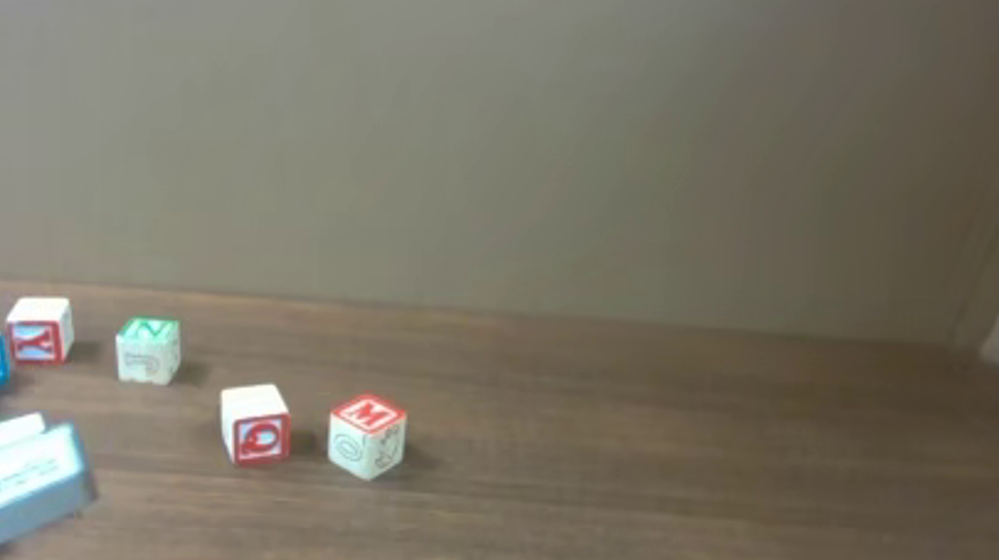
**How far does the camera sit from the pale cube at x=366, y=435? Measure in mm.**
From the viewpoint of this photo, the pale cube at x=366, y=435 is 417 mm away.

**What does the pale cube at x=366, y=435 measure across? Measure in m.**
The real-world width of the pale cube at x=366, y=435 is close to 0.041 m.

